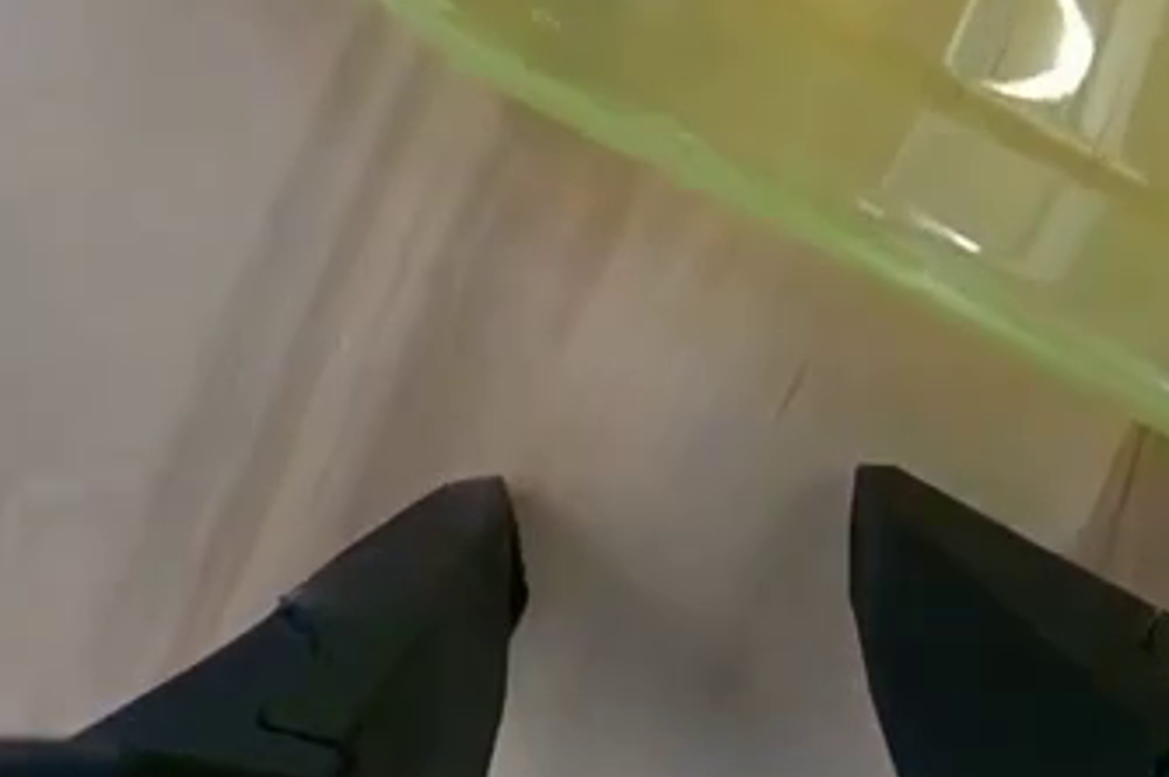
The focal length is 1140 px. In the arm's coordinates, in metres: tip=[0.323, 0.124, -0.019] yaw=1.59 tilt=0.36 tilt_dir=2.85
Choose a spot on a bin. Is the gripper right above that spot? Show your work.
Bin: at (1044, 5)
Going straight down, the gripper lands at: (701, 523)
Gap right in the image ≈ 0.032 m
Gap up in the image ≈ 0.049 m
Image right, in the arm's axes = (cos(yaw), sin(yaw)) = (cos(1.59), sin(1.59)) = (-0.019, 1.000)
Image up, in the arm's axes = (-sin(yaw), cos(yaw)) = (-1.000, -0.019)
Move = gap right × image right + gap up × image up = 0.032 × (-0.019, 1.000) + 0.049 × (-1.000, -0.019) = (-0.050, 0.031) m
Target = tip + move = (0.323, 0.124) + (-0.050, 0.031) = (0.273, 0.155) m
Length of the move = √((-0.050)² + 0.031²) = 0.059 m
Lined up (within 0.02 m)? 0.059 ≥ 0.02, so no
